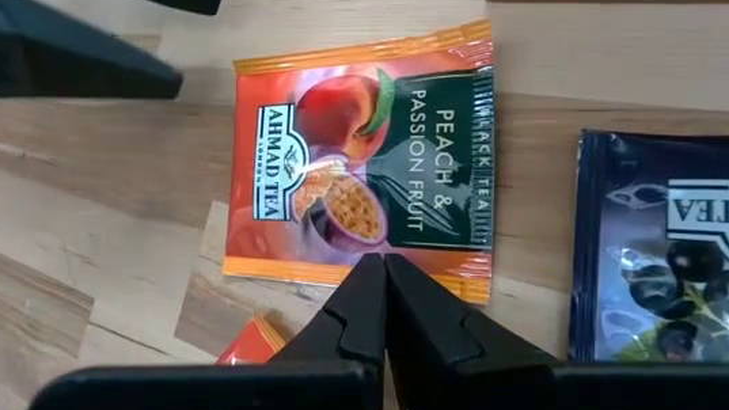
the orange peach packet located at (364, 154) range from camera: 11 cm
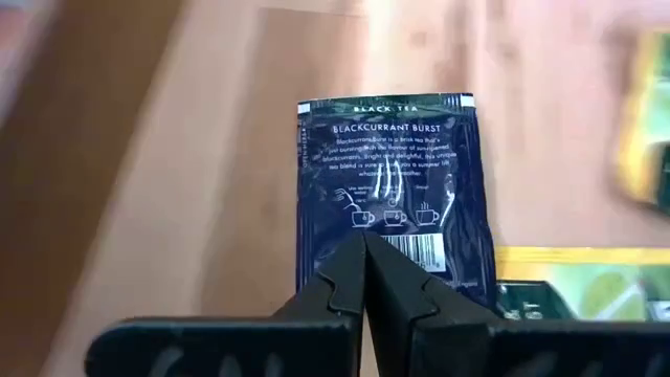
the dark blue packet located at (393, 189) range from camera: 11 cm
